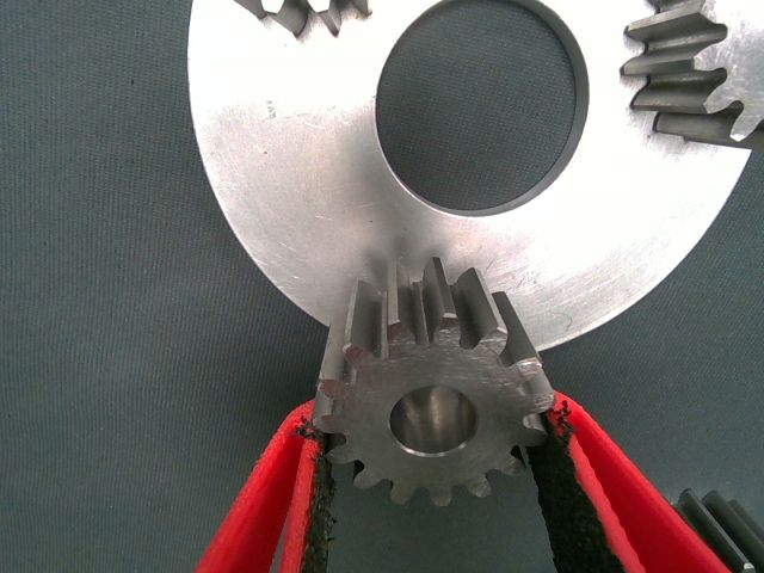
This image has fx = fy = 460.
Not the pixel distance, the real one: how far is the round silver plate located at (314, 202) from the larger gear located at (407, 343)?
A. 111mm
B. 54mm
C. 160mm
D. 77mm
B. 54mm

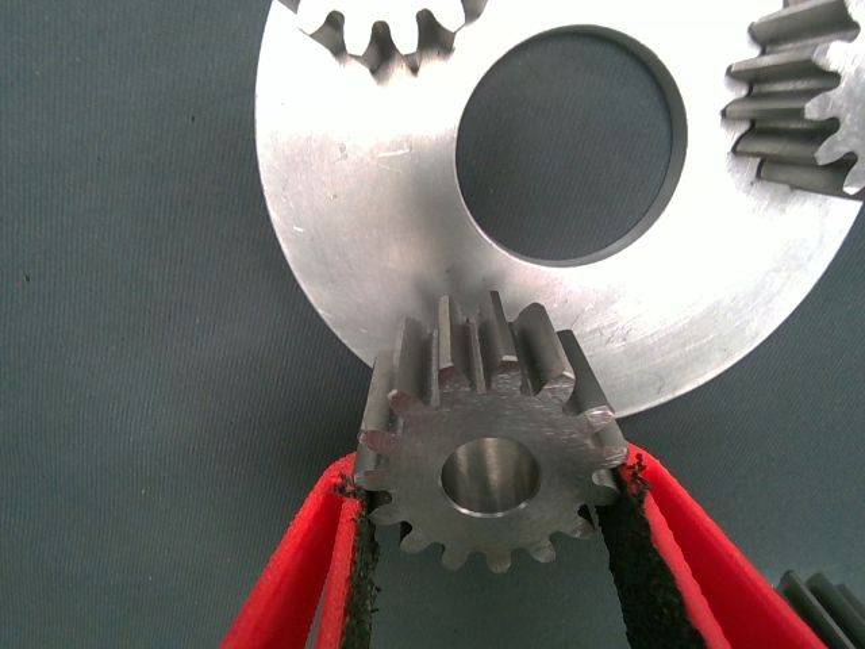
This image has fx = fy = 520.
Not the pixel distance, the real one: how far is the larger gear located at (457, 473) from the smaller gear located at (365, 27)?
A. 44mm
B. 72mm
C. 16mm
D. 27mm
B. 72mm

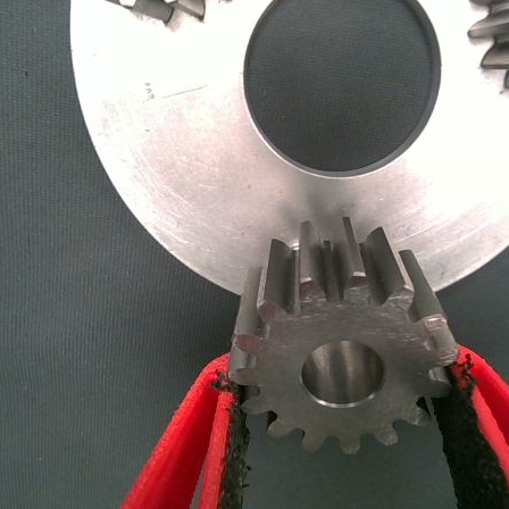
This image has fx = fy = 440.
Not the pixel distance, the real one: how far is the round silver plate located at (184, 151) from the smaller gear located at (341, 290)?
A. 65mm
B. 135mm
C. 45mm
D. 93mm
A. 65mm

